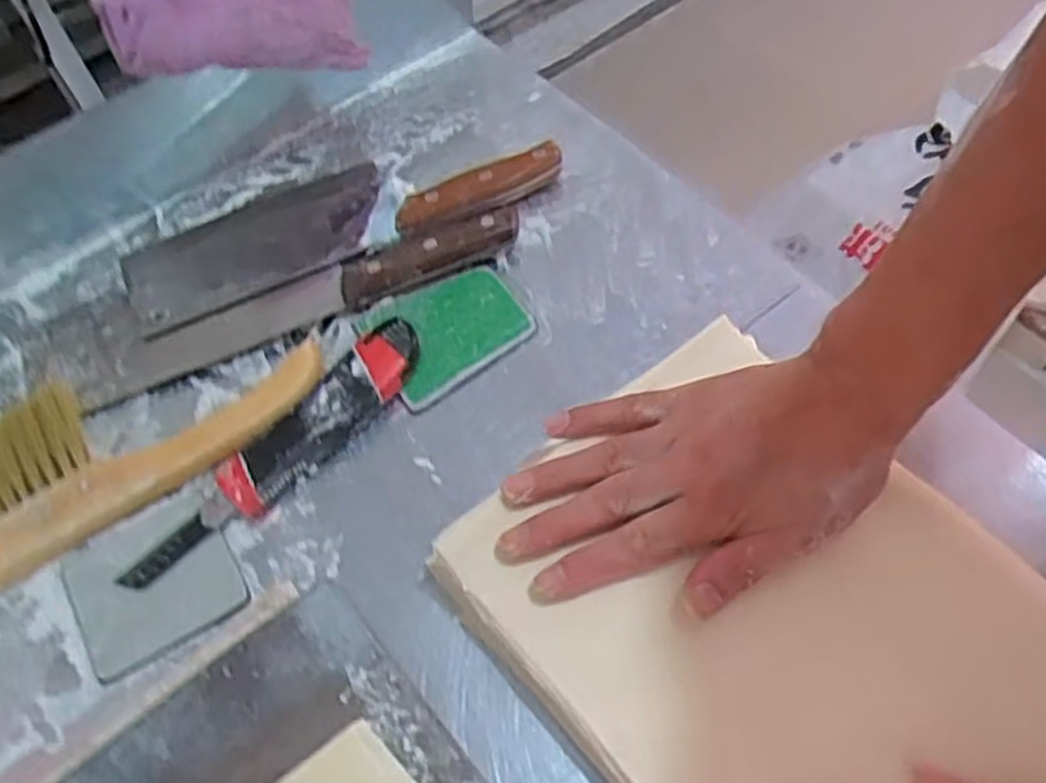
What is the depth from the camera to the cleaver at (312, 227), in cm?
59.0
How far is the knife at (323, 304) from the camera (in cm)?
55.1
